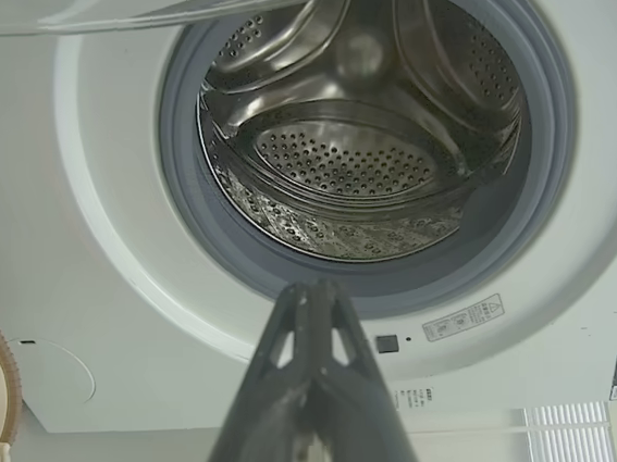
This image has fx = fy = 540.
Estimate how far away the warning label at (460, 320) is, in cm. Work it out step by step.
Actual span ≈ 8.2 cm
Edge pixels: (425, 335), (500, 304)
Span in the image = √((500 - 425)² + (335 - 304)²) = 81 px
Depth = focal length · actual span / span in the image = 540 · 8.2 / 81 = 54.7 cm
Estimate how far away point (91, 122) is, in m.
0.453
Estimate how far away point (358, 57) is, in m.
0.766
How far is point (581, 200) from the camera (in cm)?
45.5
